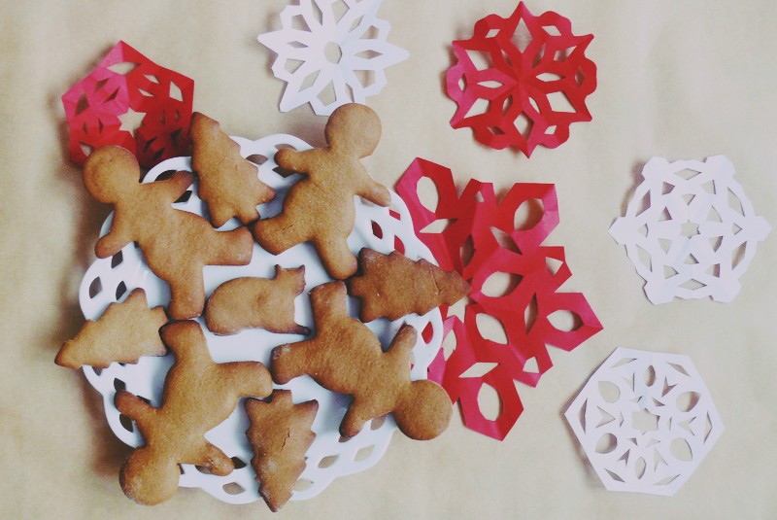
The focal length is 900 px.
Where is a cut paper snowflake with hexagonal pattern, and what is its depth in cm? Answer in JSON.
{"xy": [690, 229], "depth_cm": 60.0}
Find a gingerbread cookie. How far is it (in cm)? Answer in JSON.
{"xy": [185, 414], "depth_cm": 49.8}
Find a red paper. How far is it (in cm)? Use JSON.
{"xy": [507, 308], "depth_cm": 56.6}
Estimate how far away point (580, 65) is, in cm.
58.6
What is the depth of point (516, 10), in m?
0.58
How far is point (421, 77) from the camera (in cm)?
57.1
